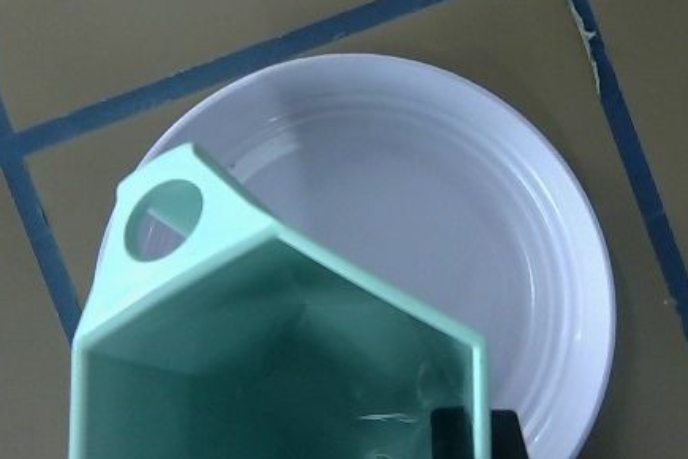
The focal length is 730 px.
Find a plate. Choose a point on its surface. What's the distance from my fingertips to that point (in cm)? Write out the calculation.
Where the fingertips would meet: pixel (473, 456), depth ≈ 16.0 cm
Plate: pixel (389, 159), depth ≈ 30.0 cm
Ahead = object depth - fingertip depth = 30.0 - 16.0 = 14.0 cm
Right of the fingertips ≈ -2.4 cm
Down from the fingertips ≈ -7.1 cm
Distance = √(ahead² + right² + down²) = √(14.0² + (-2.4)² + (-7.1)²) = 15.9 cm
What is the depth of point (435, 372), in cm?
22.0
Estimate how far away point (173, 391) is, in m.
0.182
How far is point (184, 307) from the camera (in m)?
0.166
